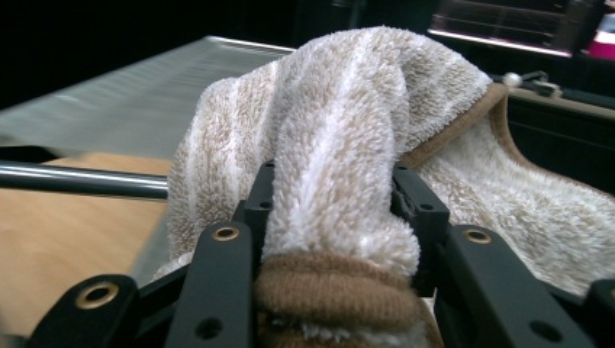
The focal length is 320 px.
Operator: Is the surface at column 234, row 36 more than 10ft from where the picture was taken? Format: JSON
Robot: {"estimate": false}
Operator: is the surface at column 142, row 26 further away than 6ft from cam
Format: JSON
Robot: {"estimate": false}
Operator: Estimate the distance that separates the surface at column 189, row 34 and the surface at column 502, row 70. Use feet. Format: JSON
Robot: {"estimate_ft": 4.6}
